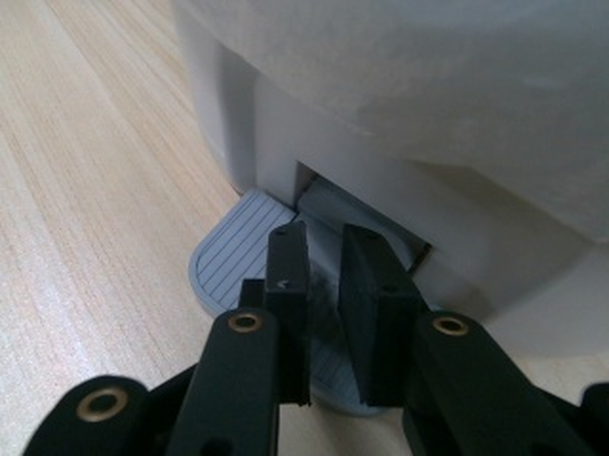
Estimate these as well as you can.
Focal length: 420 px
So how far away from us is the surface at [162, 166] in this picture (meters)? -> approximately 0.141 m
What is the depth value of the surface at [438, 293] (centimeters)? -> approximately 9.4 cm
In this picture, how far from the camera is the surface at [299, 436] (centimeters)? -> approximately 10.6 cm
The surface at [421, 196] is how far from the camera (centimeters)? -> approximately 8.8 cm
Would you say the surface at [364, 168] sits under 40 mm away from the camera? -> no
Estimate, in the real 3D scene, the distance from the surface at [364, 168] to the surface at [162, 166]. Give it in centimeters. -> approximately 7.9 cm
